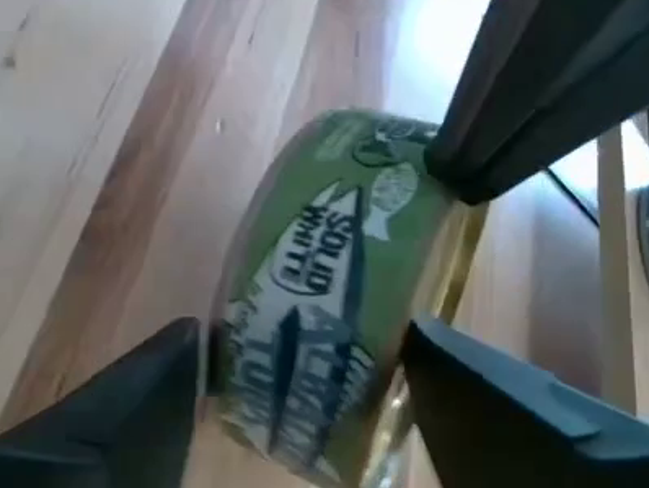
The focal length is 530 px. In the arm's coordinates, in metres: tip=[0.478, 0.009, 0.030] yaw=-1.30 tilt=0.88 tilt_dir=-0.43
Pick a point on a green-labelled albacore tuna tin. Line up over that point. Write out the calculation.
Green-labelled albacore tuna tin: pixel (351, 208)
Where the gripper would land: (309, 335)
Offset right in the picture ≈ -0.012 m (measured in the arm's xy plane; from this camera angle, the point appears right of the landing spot)
Offset up in the picture ≈ 0.018 m
Picture right, in the arm's axes = (cos(yaw), sin(yaw)) = (cos(-1.30), sin(-1.30)) = (0.267, -0.964)
Picture up, in the arm's axes = (-sin(yaw), cos(yaw)) = (0.964, 0.267)
Move = offset right × picture right + offset up × picture up = -0.012 × (0.267, -0.964) + 0.018 × (0.964, 0.267) = (0.014, 0.016) m
New position = tip + move = (0.478, 0.009) + (0.014, 0.016) = (0.492, 0.025) m
Length of the move = √(0.014² + 0.016²) = 0.021 m
Lined up already (within 0.02 m)? 0.021 ≥ 0.02, so no
